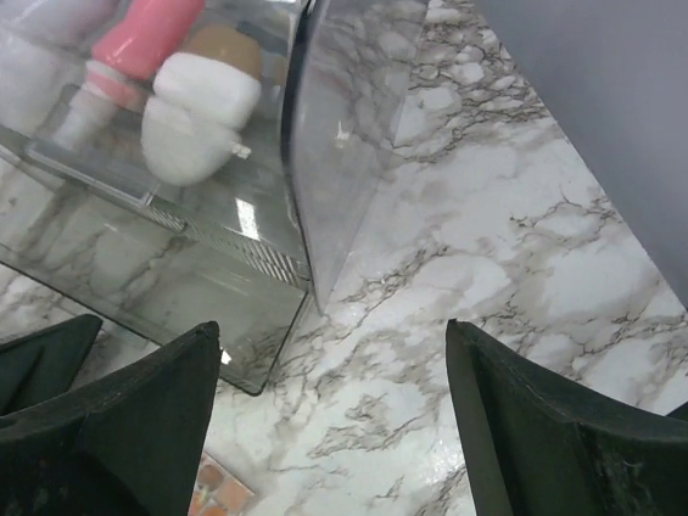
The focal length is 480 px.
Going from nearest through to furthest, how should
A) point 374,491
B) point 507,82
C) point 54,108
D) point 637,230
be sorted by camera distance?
point 54,108, point 374,491, point 637,230, point 507,82

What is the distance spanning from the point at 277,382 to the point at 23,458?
0.322 meters

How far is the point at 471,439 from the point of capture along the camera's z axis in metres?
0.121

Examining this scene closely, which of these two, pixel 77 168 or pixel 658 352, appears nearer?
pixel 77 168

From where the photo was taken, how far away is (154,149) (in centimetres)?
27.3

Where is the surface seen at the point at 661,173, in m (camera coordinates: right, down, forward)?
(0.266, -0.071, 0.393)

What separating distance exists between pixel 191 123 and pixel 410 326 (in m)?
0.223

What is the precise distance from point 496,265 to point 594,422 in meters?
0.344

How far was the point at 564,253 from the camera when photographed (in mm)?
405

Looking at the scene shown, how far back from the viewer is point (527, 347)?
1.261 ft

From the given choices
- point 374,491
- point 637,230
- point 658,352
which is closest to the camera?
point 374,491

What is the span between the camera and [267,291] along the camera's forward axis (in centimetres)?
39.1

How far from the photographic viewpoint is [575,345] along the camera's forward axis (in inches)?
15.18

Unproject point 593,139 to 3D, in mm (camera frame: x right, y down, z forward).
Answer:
(230, -109, 435)

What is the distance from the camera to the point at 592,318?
391mm

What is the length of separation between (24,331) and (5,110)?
19.0 centimetres

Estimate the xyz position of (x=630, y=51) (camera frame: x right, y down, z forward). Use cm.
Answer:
(22.2, -16.0, 36.8)

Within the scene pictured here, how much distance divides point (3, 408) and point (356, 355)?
237mm

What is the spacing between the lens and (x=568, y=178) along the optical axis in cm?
42.2

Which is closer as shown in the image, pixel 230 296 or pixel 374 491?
pixel 374 491

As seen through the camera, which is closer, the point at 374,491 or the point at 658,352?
the point at 374,491

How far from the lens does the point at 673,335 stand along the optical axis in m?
0.389

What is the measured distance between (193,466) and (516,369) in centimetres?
8.5
